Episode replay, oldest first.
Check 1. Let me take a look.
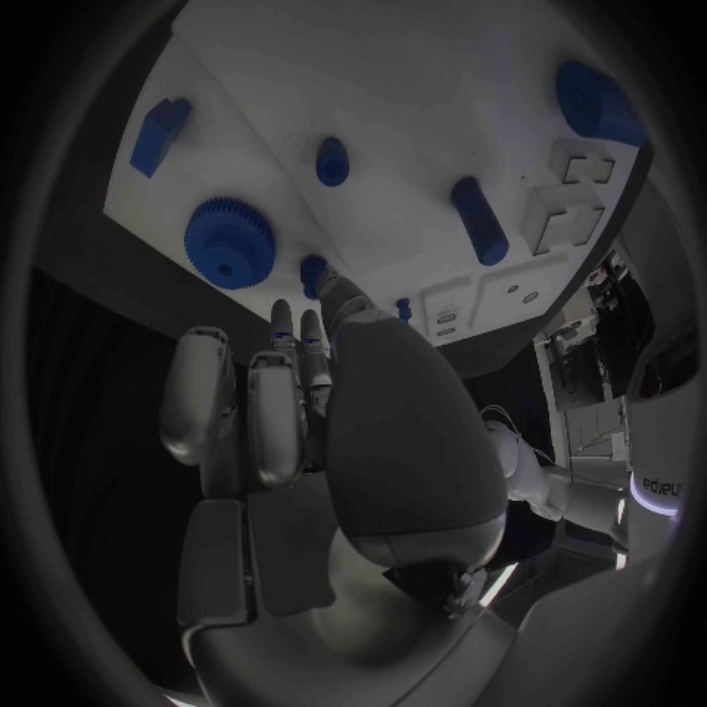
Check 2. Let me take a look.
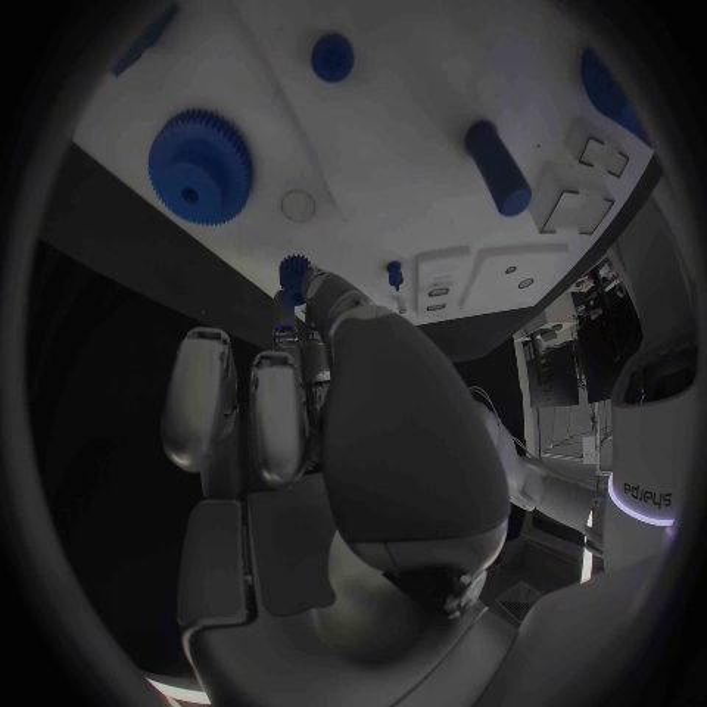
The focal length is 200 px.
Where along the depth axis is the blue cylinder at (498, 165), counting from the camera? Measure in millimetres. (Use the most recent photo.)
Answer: Approximately 52 mm.
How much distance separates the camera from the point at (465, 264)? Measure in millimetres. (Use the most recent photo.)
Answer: I'd say 163 mm.
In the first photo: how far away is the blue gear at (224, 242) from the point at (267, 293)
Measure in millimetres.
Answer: About 76 mm apart.
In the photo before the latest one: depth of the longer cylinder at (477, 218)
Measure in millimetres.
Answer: About 73 mm.
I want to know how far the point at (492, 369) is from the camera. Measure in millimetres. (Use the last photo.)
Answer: Roughly 1281 mm from the viewpoint.
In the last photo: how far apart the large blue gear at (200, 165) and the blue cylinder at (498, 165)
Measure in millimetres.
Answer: Close to 130 mm.
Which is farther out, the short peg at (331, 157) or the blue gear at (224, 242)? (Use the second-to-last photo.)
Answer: It's the blue gear.
